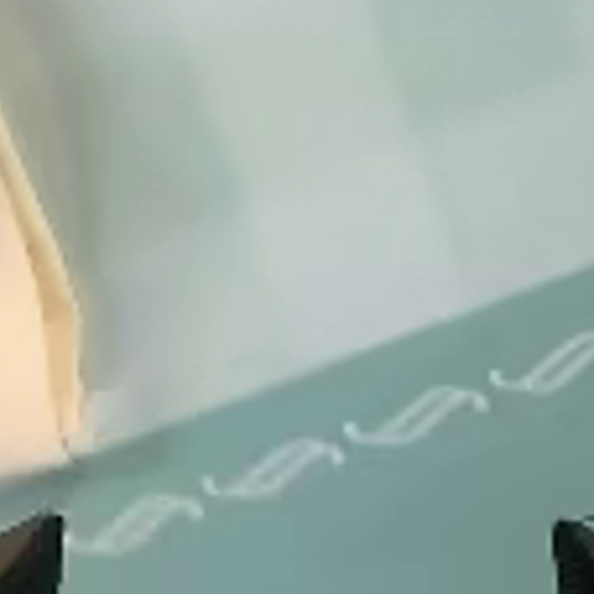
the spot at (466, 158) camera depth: 10.6 in
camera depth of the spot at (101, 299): 10.8 in
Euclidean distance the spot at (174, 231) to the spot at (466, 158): 2.5 in
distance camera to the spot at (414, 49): 10.5 in
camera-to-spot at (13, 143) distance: 10.6 in
